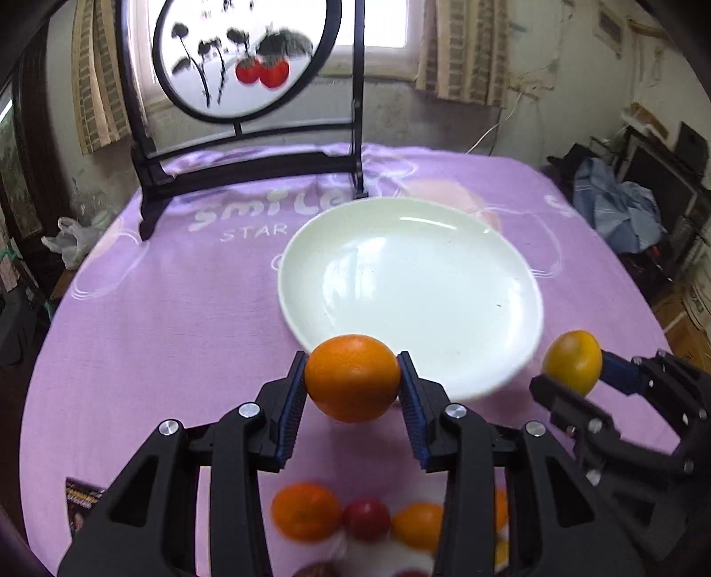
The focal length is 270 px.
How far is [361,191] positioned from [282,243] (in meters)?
0.134

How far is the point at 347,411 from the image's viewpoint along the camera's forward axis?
0.102m

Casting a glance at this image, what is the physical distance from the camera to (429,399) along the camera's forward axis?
85mm

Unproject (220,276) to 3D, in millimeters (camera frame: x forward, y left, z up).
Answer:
(271, 141, 17)

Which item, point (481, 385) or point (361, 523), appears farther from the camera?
point (481, 385)

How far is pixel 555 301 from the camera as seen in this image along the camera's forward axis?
254 millimetres

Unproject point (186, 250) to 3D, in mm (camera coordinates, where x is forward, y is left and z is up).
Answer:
(297, 207, 52)

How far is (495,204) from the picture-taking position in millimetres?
367

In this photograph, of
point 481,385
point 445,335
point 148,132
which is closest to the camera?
point 481,385

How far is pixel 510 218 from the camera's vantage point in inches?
13.65

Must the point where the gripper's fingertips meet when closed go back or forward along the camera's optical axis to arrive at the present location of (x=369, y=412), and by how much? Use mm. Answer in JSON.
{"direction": "back", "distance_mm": 26}

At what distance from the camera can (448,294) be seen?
0.258m

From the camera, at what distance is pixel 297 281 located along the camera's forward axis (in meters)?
0.246

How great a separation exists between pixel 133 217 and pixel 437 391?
513 mm

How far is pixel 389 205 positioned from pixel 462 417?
0.951ft

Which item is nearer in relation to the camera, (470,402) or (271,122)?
(470,402)

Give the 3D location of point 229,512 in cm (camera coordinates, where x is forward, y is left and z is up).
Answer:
(3.9, 2.6, -4.6)

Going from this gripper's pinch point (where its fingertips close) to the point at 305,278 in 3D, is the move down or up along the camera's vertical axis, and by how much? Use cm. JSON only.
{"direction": "up", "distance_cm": 4.7}

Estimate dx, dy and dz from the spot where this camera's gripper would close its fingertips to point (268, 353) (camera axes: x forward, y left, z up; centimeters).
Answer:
(8.9, 7.0, -1.6)

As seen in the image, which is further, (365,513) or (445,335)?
(445,335)

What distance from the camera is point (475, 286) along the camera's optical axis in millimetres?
265

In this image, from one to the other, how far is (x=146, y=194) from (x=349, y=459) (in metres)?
0.453

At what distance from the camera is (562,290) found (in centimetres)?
26.4

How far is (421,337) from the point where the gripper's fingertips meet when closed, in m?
0.115

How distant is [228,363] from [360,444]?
0.413 ft

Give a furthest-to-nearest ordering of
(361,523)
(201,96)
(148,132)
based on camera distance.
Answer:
1. (148,132)
2. (201,96)
3. (361,523)

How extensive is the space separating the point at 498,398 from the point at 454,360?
0.052 m
